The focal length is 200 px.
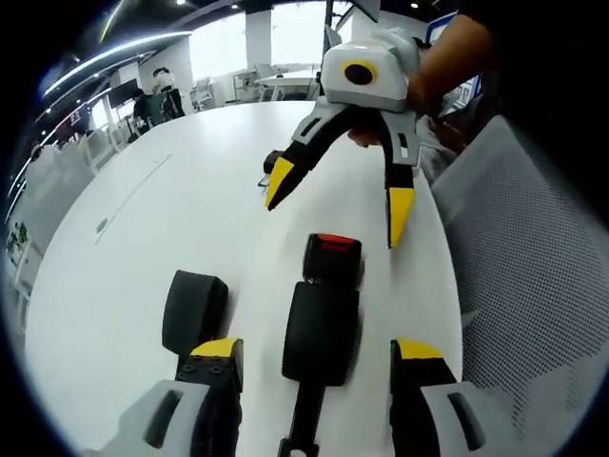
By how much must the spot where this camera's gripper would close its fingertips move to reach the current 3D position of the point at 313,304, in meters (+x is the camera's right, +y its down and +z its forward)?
(-0.004, -0.014, 0.029)

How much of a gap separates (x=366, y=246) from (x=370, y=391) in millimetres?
146

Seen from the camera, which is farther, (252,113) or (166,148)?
(252,113)

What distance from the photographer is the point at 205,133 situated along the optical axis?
44.7 cm

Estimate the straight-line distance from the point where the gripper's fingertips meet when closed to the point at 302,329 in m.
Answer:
0.02

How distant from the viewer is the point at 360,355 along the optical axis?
5.75 inches

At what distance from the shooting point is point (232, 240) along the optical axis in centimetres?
21.6

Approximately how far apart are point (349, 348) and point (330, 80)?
0.699ft

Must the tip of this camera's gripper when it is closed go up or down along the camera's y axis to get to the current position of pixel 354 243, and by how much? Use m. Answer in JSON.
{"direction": "up", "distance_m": 0.059}

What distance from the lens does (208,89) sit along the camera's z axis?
279.8cm

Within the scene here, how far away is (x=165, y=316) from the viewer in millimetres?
134

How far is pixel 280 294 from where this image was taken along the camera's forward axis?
0.588 ft

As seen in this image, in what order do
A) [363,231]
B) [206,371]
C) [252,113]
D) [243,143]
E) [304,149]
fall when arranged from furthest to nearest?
[252,113]
[243,143]
[363,231]
[304,149]
[206,371]

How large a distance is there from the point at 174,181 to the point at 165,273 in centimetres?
20.9

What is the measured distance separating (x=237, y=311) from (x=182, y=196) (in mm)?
223

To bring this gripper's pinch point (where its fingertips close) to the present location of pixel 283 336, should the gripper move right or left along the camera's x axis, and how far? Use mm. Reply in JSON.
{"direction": "left", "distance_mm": 29}

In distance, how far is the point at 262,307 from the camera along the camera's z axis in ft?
0.56

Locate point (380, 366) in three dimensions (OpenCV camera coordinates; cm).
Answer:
(5.5, 10.2, 13.9)

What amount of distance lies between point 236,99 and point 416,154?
4806 mm

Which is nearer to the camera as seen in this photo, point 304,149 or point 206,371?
point 206,371

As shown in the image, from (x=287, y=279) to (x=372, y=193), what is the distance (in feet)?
0.55

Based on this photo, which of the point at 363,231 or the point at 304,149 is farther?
the point at 363,231

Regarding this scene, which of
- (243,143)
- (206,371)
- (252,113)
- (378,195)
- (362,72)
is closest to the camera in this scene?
(206,371)

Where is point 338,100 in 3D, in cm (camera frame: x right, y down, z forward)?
(2.4, -13.9, 15.9)

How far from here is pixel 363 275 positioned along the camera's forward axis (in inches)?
7.56

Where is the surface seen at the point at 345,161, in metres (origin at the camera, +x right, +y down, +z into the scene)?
(0.054, -0.139, 0.321)

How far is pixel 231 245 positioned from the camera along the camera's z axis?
212mm
